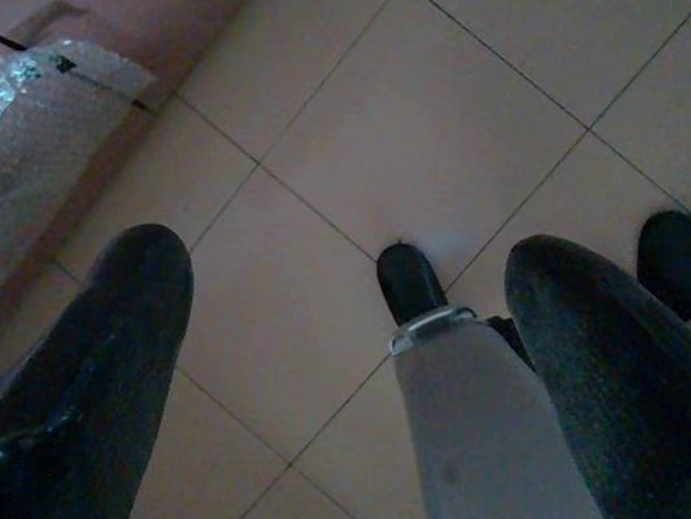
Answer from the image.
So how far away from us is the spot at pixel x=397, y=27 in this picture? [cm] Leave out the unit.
61.9
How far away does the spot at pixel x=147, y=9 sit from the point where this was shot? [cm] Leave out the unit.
43.6
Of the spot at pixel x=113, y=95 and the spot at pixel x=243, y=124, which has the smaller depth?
spot at pixel x=113, y=95
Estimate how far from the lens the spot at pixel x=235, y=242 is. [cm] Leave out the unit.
67.9
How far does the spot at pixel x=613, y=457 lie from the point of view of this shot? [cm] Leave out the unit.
7.3
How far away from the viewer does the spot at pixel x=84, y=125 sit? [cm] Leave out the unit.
47.4
